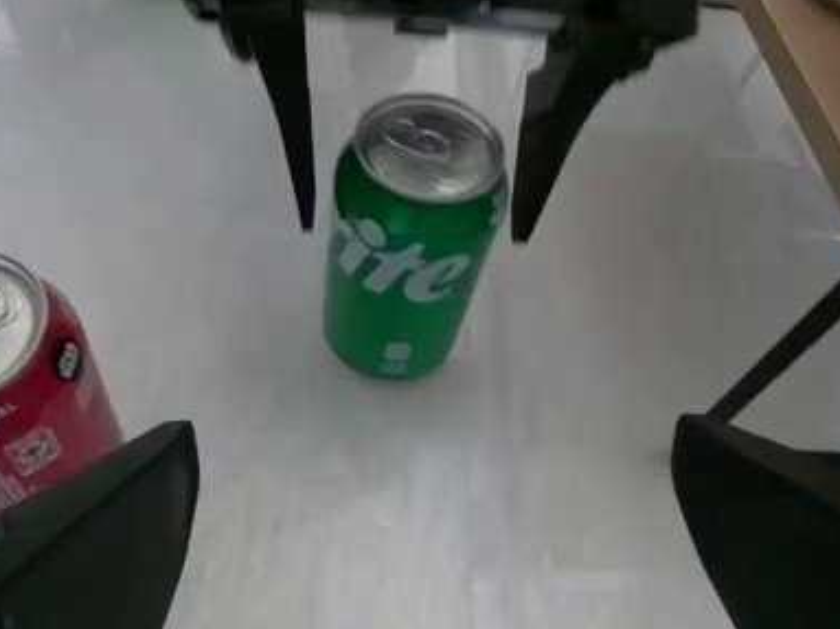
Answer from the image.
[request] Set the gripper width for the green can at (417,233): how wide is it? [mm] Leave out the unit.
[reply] 61
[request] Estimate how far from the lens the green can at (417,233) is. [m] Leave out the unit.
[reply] 0.252
